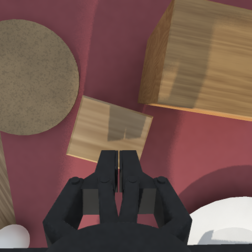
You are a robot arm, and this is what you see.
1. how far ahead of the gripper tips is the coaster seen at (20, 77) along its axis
74 millimeters ahead.
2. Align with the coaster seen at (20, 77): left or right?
Should be left.
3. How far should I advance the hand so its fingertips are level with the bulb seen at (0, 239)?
Still 7 millimeters.
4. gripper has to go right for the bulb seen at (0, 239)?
Nope
